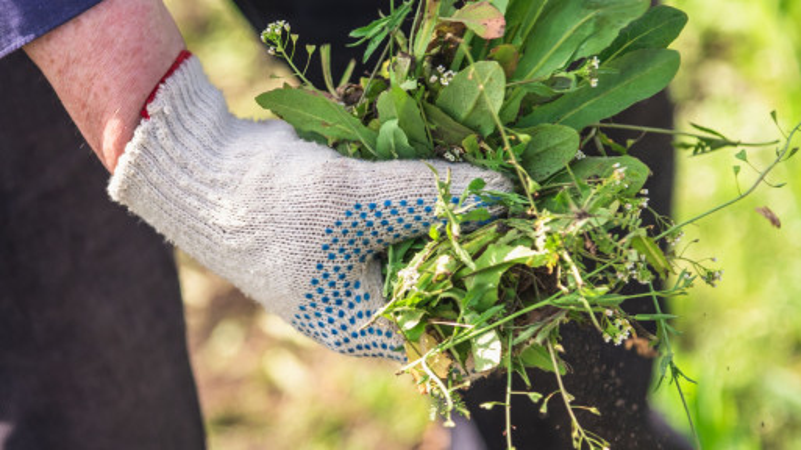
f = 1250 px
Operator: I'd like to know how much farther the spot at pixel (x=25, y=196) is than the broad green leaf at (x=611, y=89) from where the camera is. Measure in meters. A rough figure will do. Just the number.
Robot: 0.17
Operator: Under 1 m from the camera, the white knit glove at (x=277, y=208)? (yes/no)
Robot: yes
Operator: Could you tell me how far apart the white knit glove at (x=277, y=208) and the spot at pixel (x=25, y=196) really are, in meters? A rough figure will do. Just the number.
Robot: 0.24
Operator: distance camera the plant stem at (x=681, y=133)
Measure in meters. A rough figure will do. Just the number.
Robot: 0.65
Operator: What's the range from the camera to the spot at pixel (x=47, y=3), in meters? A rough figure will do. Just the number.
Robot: 0.66
